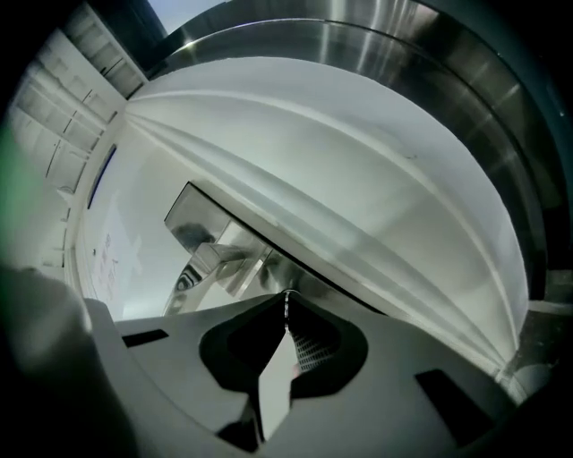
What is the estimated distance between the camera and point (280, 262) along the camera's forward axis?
0.127 meters

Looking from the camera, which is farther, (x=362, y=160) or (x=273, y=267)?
(x=273, y=267)

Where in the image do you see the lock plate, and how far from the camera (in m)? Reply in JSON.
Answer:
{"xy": [269, 272], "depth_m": 0.127}

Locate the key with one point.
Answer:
[286, 301]

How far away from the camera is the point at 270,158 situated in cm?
11.4

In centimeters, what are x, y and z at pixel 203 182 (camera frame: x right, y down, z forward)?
(-11.3, -6.2, 15.6)

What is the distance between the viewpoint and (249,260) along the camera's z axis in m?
0.127

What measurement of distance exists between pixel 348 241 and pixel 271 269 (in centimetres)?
7.5

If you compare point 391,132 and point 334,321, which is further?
point 391,132

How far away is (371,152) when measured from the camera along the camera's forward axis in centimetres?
9.4

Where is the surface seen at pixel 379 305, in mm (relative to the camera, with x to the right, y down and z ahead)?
(94, 81, 115)

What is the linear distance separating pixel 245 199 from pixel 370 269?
0.126 m

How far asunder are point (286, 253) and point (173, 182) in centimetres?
20.3

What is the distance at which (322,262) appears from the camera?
0.128 meters

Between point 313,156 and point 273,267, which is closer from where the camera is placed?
point 313,156

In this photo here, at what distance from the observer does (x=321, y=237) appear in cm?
10.9

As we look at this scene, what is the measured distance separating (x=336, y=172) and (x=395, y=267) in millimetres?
96

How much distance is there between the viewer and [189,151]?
136 millimetres

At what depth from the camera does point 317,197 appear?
4.24 inches
